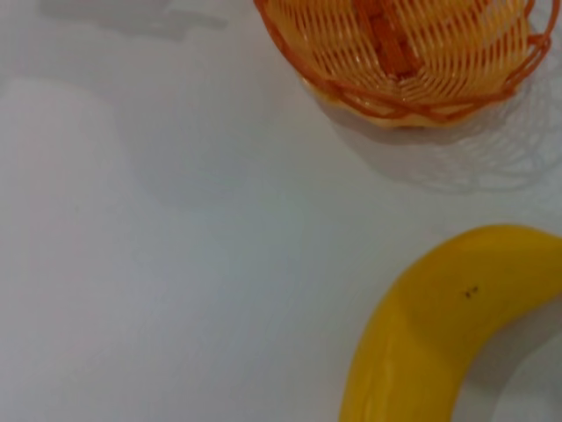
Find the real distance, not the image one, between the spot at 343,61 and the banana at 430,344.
approx. 0.148 m

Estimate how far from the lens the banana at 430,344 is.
approx. 0.176 m

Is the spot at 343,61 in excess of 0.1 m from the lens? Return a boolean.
true

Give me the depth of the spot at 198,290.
approx. 0.227 m

